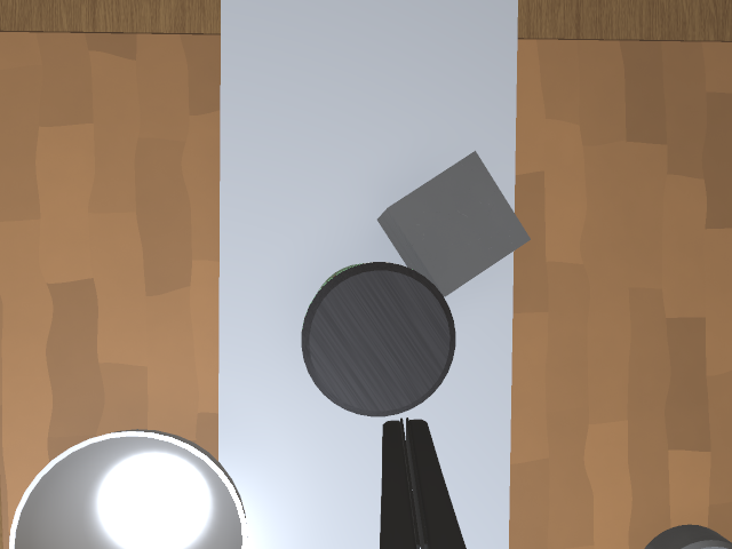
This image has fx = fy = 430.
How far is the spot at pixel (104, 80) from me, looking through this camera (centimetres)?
29.4 cm
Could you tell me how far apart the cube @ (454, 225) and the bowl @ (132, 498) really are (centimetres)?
28.5 cm
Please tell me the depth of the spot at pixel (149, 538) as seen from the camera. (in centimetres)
29.6 cm
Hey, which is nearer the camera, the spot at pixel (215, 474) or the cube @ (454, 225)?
the cube @ (454, 225)
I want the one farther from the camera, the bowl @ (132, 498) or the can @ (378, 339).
the bowl
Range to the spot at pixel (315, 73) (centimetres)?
30.3 cm
